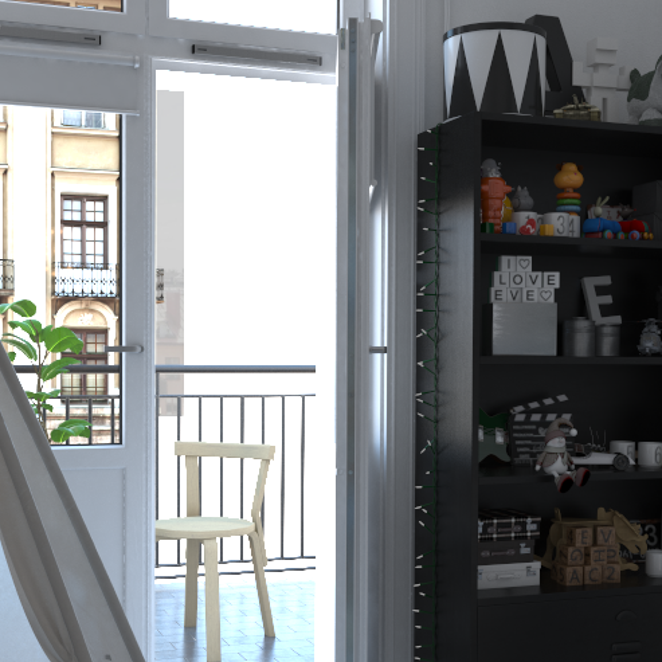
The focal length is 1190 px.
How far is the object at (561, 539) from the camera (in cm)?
334.5
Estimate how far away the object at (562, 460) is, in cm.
304.0
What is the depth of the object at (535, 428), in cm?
332.0
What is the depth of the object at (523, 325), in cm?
311.3
